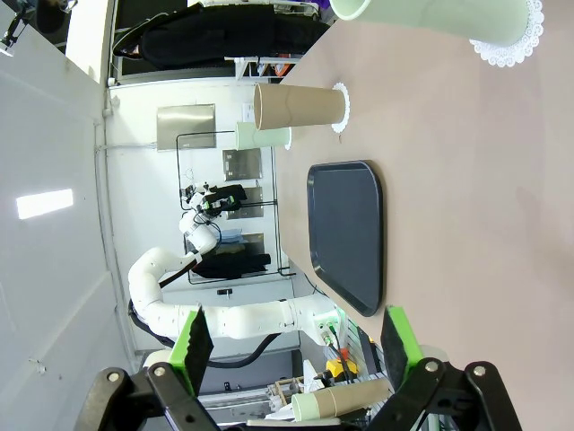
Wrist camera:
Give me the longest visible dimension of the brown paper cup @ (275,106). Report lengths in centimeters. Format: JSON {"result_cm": 16.6}
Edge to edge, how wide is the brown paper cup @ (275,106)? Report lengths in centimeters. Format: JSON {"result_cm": 7.0}
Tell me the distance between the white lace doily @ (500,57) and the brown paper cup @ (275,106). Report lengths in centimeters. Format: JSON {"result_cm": 37.6}
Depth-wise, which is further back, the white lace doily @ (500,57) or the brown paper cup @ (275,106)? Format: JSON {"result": "brown paper cup"}
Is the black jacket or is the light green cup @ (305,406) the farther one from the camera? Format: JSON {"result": "black jacket"}
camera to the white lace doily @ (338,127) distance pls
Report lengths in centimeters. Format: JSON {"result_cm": 60.3}
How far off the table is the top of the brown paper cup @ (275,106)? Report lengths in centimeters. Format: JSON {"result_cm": 15.5}
